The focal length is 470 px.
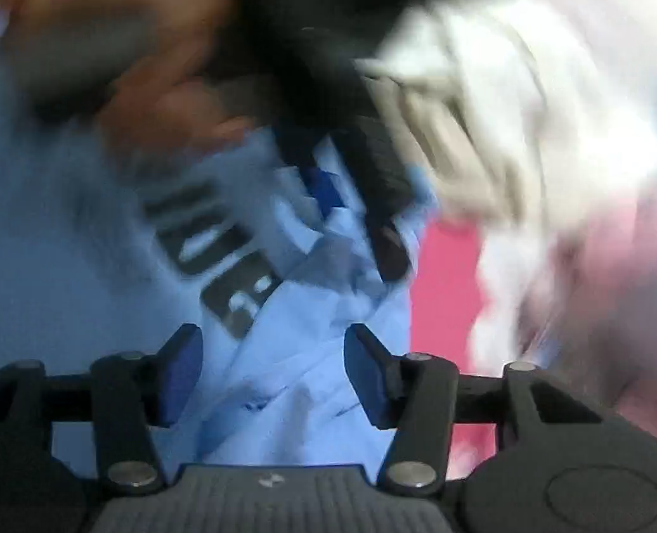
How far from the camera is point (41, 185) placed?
246mm

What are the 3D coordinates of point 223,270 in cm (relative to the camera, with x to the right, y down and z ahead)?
(-6.2, 0.2, 27.6)

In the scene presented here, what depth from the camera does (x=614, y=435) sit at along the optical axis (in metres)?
0.07

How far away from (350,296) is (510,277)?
0.21 meters

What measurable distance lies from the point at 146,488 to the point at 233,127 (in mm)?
172

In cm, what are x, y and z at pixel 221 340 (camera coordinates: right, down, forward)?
(-5.7, 4.0, 24.9)

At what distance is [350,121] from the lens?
0.18 m

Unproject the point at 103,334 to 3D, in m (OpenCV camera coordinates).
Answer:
(-0.113, 0.036, 0.219)

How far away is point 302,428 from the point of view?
0.793ft

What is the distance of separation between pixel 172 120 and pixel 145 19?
0.156 feet

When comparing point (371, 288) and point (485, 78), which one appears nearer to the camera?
point (371, 288)

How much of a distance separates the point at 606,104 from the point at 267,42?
47.2 cm

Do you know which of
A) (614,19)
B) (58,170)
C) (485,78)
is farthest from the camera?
(614,19)

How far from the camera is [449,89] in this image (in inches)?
16.71

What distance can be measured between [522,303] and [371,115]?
1.010 feet

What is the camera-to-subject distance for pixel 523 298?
1.403 ft

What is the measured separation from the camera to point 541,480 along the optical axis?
2.25 inches

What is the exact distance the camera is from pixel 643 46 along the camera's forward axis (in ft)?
2.85

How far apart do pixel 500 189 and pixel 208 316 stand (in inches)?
13.12

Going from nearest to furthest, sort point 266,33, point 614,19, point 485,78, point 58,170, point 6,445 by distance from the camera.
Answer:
point 6,445 → point 266,33 → point 58,170 → point 485,78 → point 614,19

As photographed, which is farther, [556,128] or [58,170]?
[556,128]

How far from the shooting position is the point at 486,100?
1.433 ft

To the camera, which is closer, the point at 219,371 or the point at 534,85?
the point at 219,371
